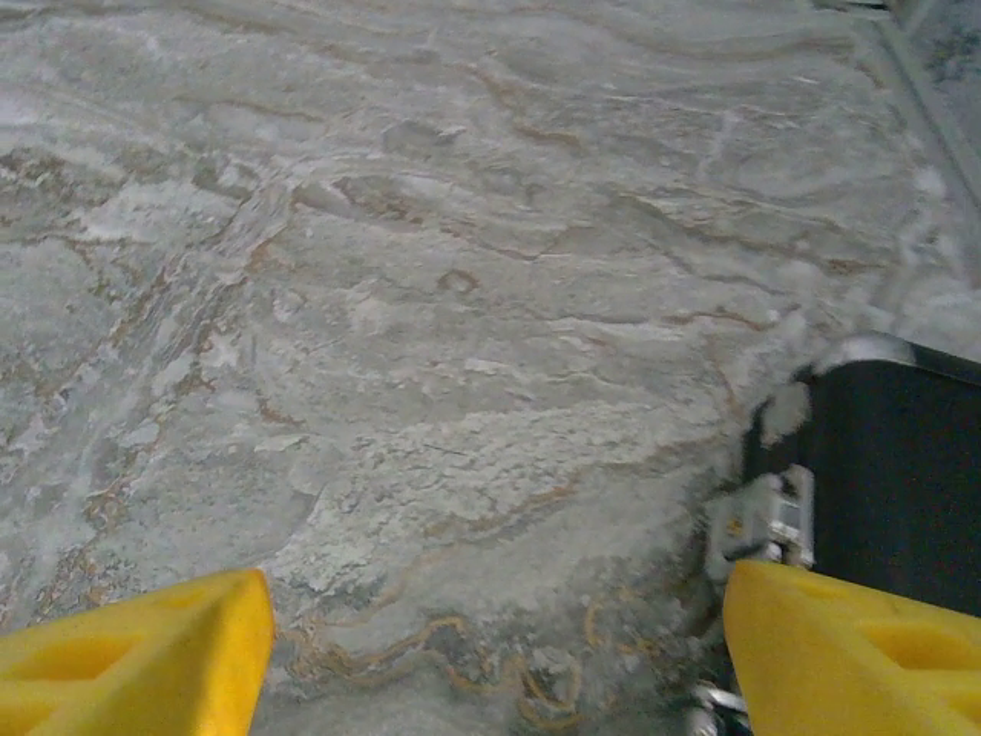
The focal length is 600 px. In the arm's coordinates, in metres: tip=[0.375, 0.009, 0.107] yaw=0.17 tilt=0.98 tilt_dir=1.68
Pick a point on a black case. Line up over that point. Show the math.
Black case: at (889, 460)
Going straight down, the gripper lands at: (471, 653)
Error right in the picture ≈ 0.092 m
Error up in the picture ≈ 0.032 m
Picture right, in the arm's axes = (cos(yaw), sin(yaw)) = (cos(0.17), sin(0.17)) = (0.986, 0.169)
Picture up, in the arm's axes = (-sin(yaw), cos(yaw)) = (-0.169, 0.986)
Move = error right × picture right + error up × picture up = 0.092 × (0.986, 0.169) + 0.032 × (-0.169, 0.986) = (0.085, 0.047) m
New position = tip + move = (0.375, 0.009) + (0.085, 0.047) = (0.460, 0.056) m
Length of the move = √(0.085² + 0.047²) = 0.097 m
Lined up already (within 0.02 m)? 0.097 ≥ 0.02, so no
